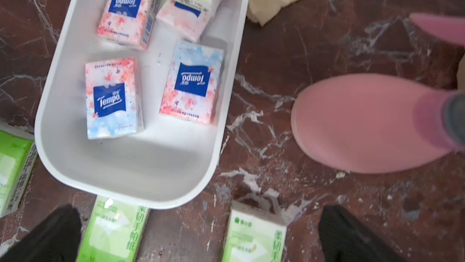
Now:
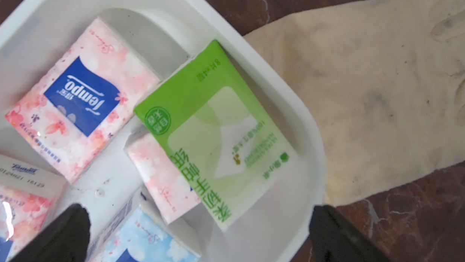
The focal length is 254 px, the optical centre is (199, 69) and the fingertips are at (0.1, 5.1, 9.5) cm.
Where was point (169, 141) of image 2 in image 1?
out of view
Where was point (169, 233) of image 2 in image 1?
[198, 45]
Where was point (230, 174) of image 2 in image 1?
out of view
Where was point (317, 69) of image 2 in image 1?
out of view
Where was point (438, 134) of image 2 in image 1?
out of view
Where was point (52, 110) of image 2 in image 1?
[114, 15]
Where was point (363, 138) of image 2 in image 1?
out of view
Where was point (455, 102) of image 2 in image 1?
out of view
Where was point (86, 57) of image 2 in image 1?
out of view
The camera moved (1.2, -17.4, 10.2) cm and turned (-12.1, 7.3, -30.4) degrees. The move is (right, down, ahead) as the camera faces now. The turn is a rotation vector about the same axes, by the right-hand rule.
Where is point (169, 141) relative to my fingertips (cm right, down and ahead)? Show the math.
In image 1: out of view, so can't triangulate
Estimated depth ≈ 12.0 cm
Right of the camera ≈ -1.4 cm
Down from the camera ≈ 3.2 cm
Offset = (right, down, depth) - fingertips = (-1.4, 3.2, 12.0) - (0.1, 5.1, 9.5) = (-1.5, -1.9, 2.5) cm
Would closing now pinch that exact spot? no
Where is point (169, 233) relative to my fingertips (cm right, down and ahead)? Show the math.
In image 1: (198, 45)
Lens distortion: small
With the camera's turn undone = (198, 45) rotated by (12.1, -7.3, 30.4) degrees = (194, -14)
Disparity in y = -14 - 233 = -247 px
Pixels from centre = -14 - 69 = -83 px
Depth = (focal length * move down - pixels from centre * move ahead) / disparity = (254 * (-17.4) - (-83) * 10.2) / (-247) = (-4419.6 - (-846.6)) / (-247) = -3573 / (-247) = 14.5 cm
Right of the camera ≈ -1.7 cm
Down from the camera ≈ 8.7 cm
Offset = (right, down, depth) - fingertips = (-1.7, 8.7, 14.5) - (0.1, 5.1, 9.5) = (-1.8, 3.6, 5.0) cm
Would closing now pinch that exact spot? no
